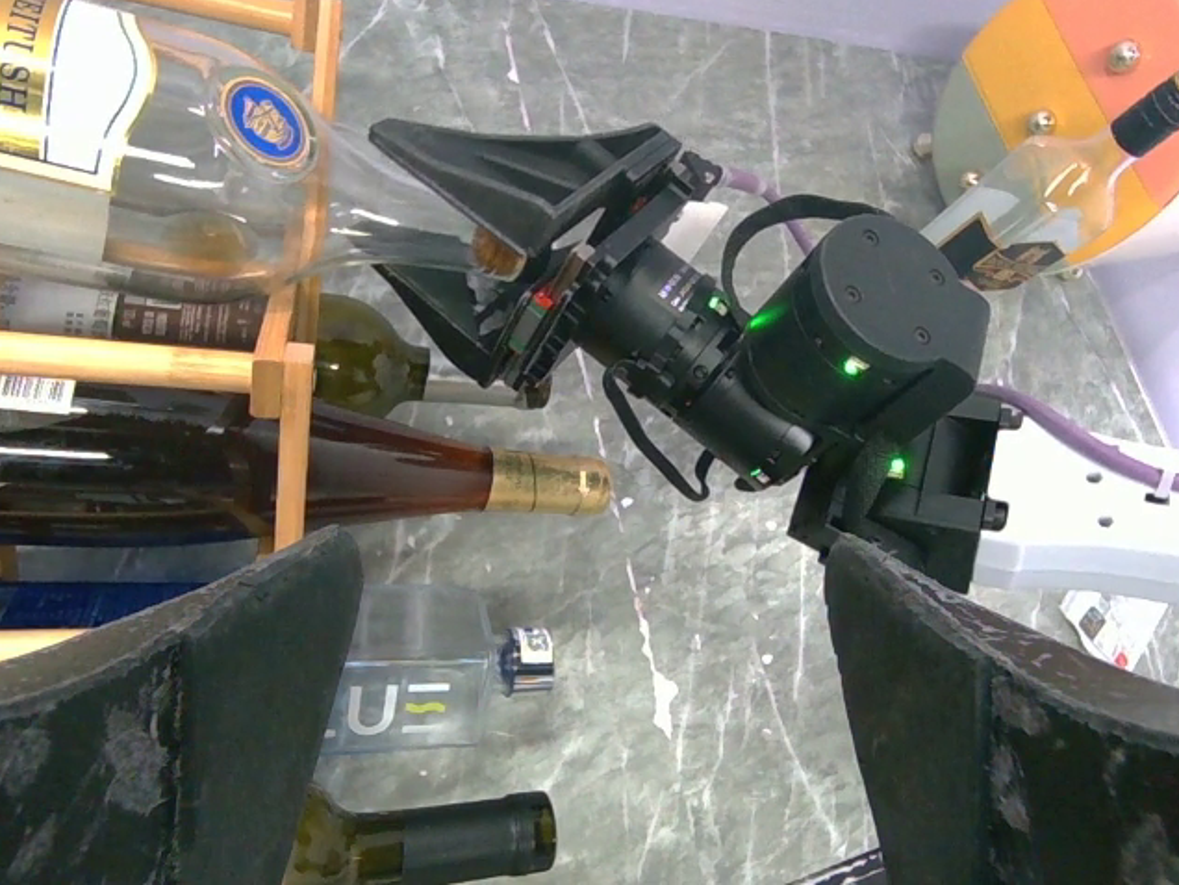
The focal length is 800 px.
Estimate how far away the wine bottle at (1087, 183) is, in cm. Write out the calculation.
Real size: about 7.1 cm
Endpoints: (1048, 136), (1113, 214)
Size in pixels = sqrt((1113 - 1048)^2 + (214 - 136)^2) = 102 px
Distance = focal length * real size / size in pixels = 800 * 7.1 / 102 = 55.7 cm
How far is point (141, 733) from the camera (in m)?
0.077
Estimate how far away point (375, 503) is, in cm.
33.5
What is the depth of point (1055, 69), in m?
0.638
